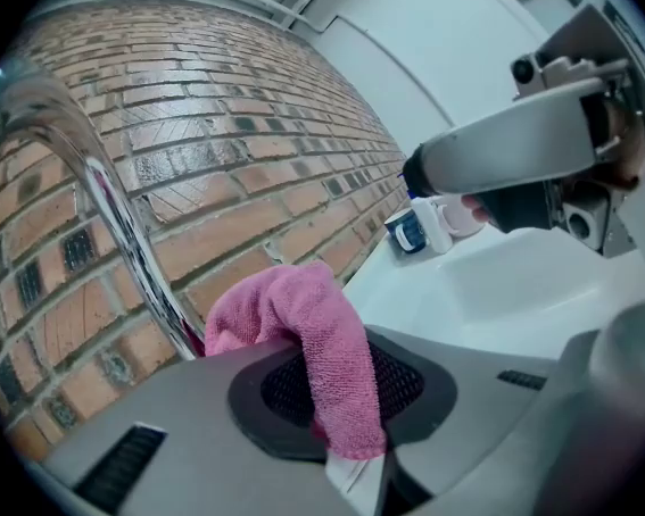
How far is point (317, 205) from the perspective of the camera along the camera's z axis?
1.054 ft

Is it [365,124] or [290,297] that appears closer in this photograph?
[290,297]

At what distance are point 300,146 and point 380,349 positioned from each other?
1.327 ft

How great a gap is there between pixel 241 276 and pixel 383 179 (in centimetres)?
59.9

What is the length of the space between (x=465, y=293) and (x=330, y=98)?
0.834 m

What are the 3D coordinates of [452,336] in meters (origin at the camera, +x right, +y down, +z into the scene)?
(0.207, 0.134, 0.224)

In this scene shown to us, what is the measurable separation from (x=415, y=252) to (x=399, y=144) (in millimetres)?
1073

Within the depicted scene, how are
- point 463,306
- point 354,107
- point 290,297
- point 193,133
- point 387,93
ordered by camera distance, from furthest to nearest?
point 387,93
point 354,107
point 463,306
point 193,133
point 290,297

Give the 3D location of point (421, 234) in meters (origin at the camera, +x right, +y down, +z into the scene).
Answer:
(0.217, -0.049, 0.338)

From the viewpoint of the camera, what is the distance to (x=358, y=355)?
0.256ft

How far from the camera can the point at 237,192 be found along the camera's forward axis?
0.739 feet

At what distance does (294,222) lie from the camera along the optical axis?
27.5 cm

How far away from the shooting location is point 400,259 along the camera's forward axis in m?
0.379

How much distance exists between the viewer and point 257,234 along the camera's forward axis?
23.1cm

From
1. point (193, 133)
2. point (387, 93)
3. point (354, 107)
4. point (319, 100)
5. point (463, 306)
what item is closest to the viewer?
point (193, 133)

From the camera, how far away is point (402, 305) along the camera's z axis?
0.856ft

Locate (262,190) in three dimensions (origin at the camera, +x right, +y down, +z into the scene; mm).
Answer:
(-97, -106, 252)

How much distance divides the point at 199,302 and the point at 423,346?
206mm

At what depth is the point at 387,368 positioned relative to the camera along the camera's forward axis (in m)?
0.072

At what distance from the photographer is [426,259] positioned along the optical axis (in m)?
0.313

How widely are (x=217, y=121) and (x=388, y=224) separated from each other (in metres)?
0.403

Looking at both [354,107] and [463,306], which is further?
[354,107]

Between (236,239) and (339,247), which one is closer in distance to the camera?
(236,239)
